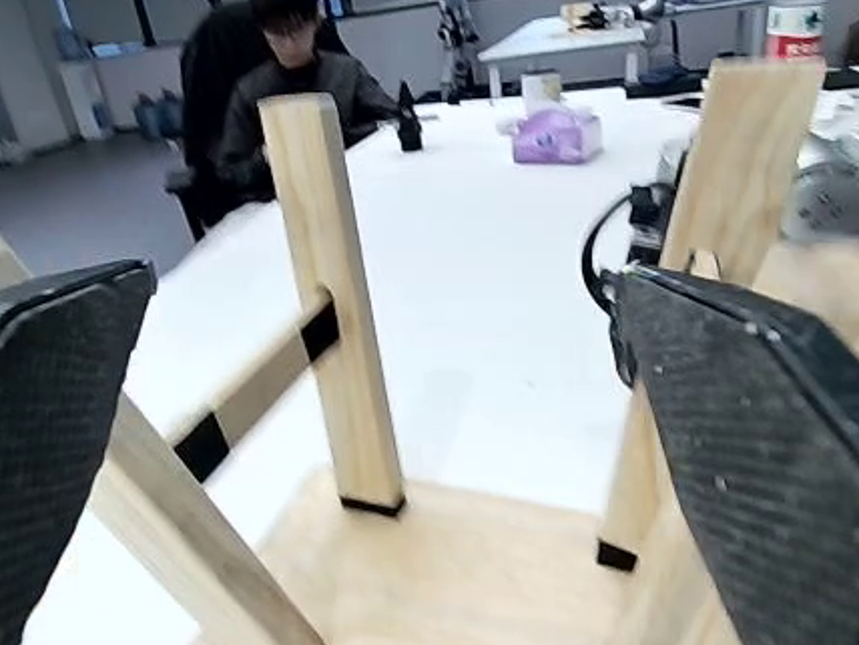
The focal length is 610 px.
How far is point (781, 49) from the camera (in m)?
1.05
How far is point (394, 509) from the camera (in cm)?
32.4
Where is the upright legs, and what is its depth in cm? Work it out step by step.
Location: (346, 390)
Edges: (296, 97), (369, 508)
Size in the image = √((369 - 296)² + (508 - 97)²) = 417 px
True size ≈ 21.7 cm
Distance from the camera = focal length × true size / size in the image = 610 × 21.7 / 417 = 31.7 cm
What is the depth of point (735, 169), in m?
0.23
